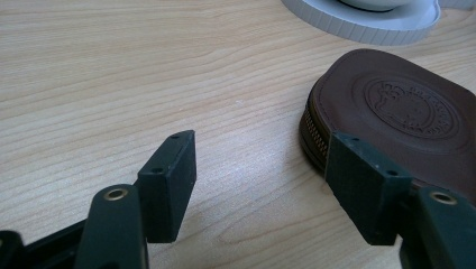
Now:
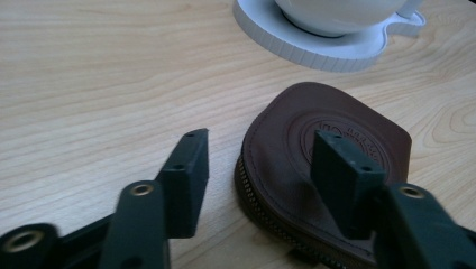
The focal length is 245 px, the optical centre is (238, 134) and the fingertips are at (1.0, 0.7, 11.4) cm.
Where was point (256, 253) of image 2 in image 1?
[325, 202]
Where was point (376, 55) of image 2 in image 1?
[429, 26]
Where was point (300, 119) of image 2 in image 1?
[361, 80]
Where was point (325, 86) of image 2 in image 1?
[380, 52]
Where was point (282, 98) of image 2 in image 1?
[338, 65]
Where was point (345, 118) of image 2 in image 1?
[406, 79]
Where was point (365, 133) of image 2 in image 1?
[429, 92]
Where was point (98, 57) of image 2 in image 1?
[163, 37]
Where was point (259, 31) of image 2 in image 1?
[308, 9]
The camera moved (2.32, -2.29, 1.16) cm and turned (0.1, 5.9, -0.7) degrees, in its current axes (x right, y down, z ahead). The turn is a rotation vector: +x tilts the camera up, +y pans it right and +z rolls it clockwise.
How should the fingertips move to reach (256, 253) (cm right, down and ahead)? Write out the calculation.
Same point in image 1: (325, 202)
Lens distortion: small
With the camera's turn undone = (325, 202) rotated by (-0.1, -5.9, 0.7) degrees = (297, 201)
Disparity in y = 201 - 253 = -52 px
Pixels from centre = 201 - 134 = 67 px
Depth = (focal length × move down - pixels from centre × move ahead) / disparity = (245 × (-2.29) - 67 × 1.16) / (-52) = (-561.05 - 77.72) / (-52) = -638.77 / (-52) = 12.3 cm
Right of the camera = (x - centre x) × depth / focal length = (256 - 238) × 12.3 / 245 = 0.9 cm
Down from the camera = (y - centre y) × depth / focal length = (253 - 134) × 12.3 / 245 = 6.0 cm
From the fingertips = (right, down, depth) - fingertips = (0.9, 6.0, 12.3) - (1.0, 0.7, 11.4) = (-0.1, 5.3, 0.9) cm
Is that point where the fingertips would close? no
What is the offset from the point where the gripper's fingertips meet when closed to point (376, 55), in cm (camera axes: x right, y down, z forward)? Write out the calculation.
Same point in image 1: (429, 26)
Lens distortion: small
With the camera's turn undone = (429, 26) rotated by (-0.1, -5.9, 0.7) degrees = (392, 36)
Disparity in y = 36 - 55 = -19 px
Pixels from centre = 36 - 134 = -98 px
Depth = (focal length × move down - pixels from centre × move ahead) / disparity = (245 × (-2.29) - (-98) × 1.16) / (-19) = (-561.05 - (-113.68)) / (-19) = -447.37 / (-19) = 23.5 cm
Right of the camera ≈ 13.4 cm
Down from the camera ≈ -7.7 cm
From the fingertips = (right, down, depth) - fingertips = (13.4, -7.7, 23.5) - (1.0, 0.7, 11.4) = (12.4, -8.4, 12.1) cm
Is that point where the fingertips would close? no
